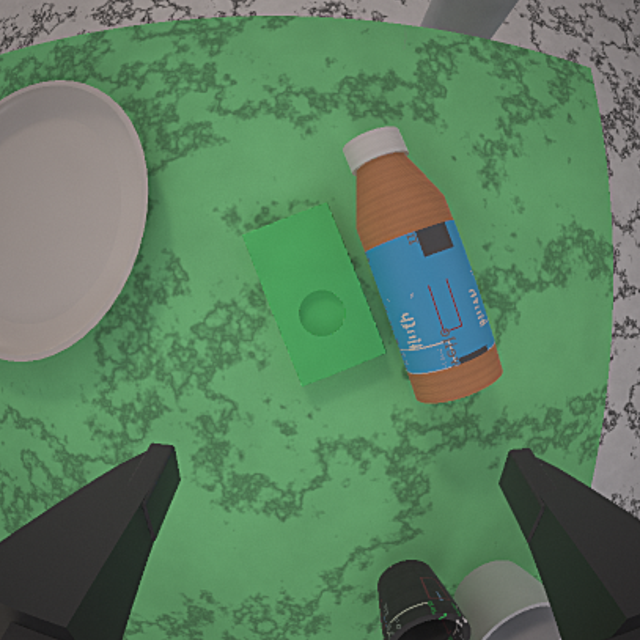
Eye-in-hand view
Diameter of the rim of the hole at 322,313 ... 2.3 cm
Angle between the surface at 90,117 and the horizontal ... 25°
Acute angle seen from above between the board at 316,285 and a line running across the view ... 68°
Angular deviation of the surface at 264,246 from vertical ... 90°
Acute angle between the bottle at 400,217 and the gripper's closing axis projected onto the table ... 69°
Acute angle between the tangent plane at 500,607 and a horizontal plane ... 88°
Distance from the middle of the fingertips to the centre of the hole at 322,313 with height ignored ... 3.2 cm
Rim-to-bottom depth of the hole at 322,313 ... 0.3 cm
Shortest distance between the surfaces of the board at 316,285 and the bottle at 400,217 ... 0.8 cm
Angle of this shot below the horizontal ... 87°
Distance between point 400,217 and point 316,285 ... 5.7 cm
